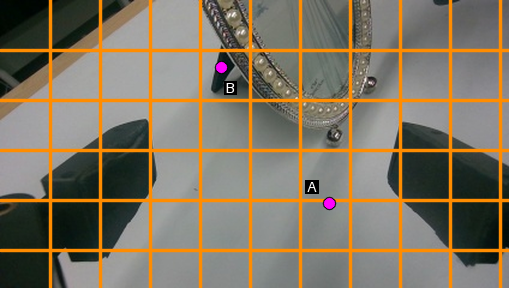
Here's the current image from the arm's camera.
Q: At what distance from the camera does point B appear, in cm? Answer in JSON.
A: {"result_cm": 22.7}
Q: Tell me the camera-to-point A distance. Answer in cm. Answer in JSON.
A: {"result_cm": 15.9}
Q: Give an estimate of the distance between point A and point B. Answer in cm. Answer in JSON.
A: {"result_cm": 14.4}
